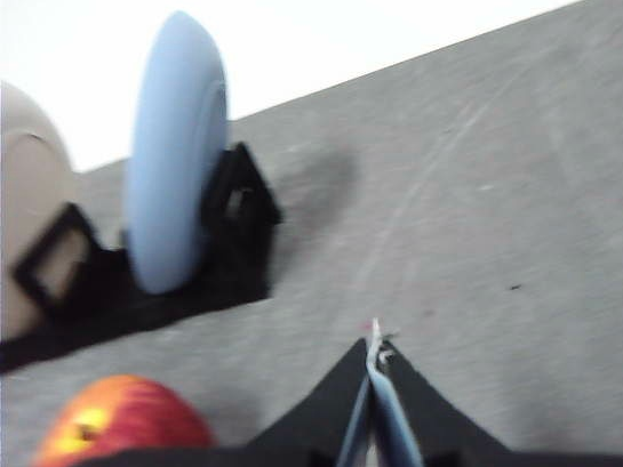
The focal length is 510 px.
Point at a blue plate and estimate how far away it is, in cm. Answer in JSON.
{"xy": [178, 144], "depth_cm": 29.5}
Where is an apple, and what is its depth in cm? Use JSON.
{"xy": [122, 412], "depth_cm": 22.8}
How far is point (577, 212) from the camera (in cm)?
34.0
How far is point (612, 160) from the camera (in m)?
0.374
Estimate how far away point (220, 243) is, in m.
0.350
